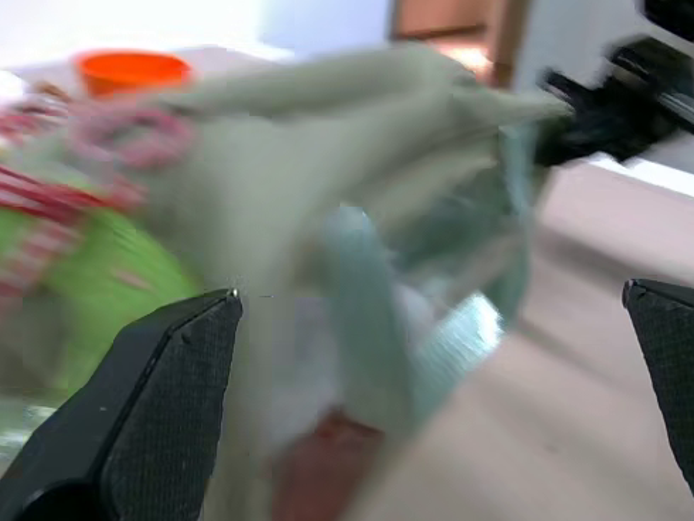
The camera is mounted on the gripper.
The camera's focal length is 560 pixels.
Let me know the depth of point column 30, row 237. 131 millimeters
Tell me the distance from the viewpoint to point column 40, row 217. 132 millimeters
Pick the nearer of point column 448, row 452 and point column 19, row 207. point column 19, row 207
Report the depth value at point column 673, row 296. 84 millimeters
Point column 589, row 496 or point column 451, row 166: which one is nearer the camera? point column 451, row 166
